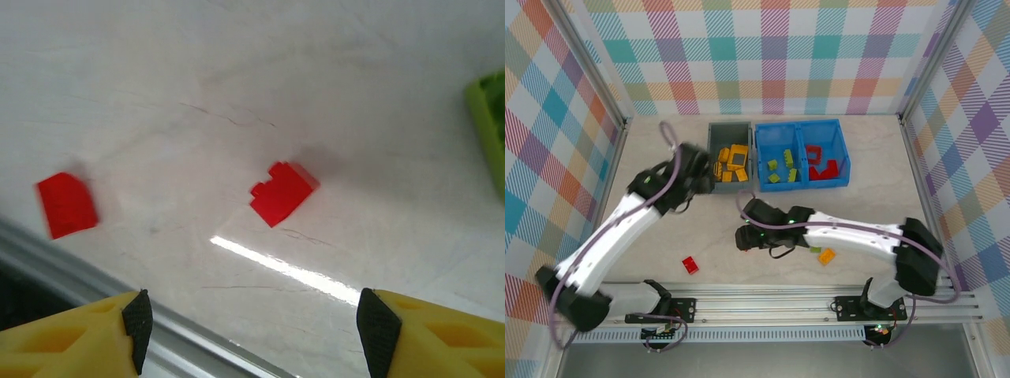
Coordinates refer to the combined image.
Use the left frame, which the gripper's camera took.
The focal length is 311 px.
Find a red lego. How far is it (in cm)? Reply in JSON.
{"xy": [282, 191], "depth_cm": 16.5}
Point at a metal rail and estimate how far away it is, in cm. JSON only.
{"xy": [171, 329], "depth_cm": 24.0}
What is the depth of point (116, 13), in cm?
23.3
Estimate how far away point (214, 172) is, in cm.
21.4
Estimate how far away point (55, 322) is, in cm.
7.0
